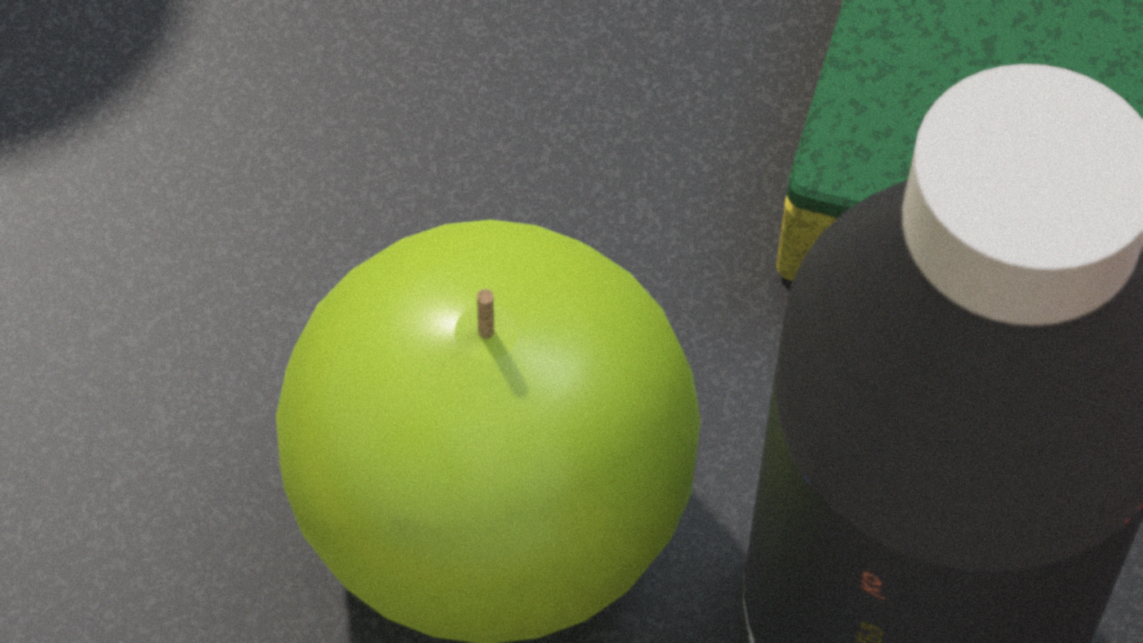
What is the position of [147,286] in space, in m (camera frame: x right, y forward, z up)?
(-0.075, 0.490, 0.006)

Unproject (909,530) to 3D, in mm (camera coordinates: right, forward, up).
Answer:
(45, 367, -28)

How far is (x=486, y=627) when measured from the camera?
42.5cm

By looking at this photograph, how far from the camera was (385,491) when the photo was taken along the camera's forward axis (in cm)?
41.2

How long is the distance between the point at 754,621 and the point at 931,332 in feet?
0.32

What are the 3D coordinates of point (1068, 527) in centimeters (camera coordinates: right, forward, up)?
(6.5, 36.4, -2.7)

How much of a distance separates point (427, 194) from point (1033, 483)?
17.3 centimetres

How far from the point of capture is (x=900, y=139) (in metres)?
0.47

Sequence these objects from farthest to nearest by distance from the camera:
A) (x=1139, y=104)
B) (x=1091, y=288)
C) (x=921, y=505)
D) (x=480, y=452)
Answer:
(x=1139, y=104) > (x=480, y=452) > (x=921, y=505) > (x=1091, y=288)

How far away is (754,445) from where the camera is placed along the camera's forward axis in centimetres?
47.5

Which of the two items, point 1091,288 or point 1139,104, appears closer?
point 1091,288

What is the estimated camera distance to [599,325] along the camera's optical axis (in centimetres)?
42.0

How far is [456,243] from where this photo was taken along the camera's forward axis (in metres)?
0.43

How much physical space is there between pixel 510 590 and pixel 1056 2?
0.15 metres

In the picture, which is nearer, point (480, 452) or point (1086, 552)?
point (1086, 552)

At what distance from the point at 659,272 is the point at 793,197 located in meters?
0.04

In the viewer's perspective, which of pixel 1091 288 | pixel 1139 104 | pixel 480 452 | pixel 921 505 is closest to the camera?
pixel 1091 288

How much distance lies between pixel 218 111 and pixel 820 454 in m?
0.18

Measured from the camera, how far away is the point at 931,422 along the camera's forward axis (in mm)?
354

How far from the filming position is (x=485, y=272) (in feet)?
1.38

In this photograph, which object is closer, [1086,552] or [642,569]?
[1086,552]

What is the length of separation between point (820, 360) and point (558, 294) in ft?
0.22

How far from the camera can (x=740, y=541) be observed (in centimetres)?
46.6
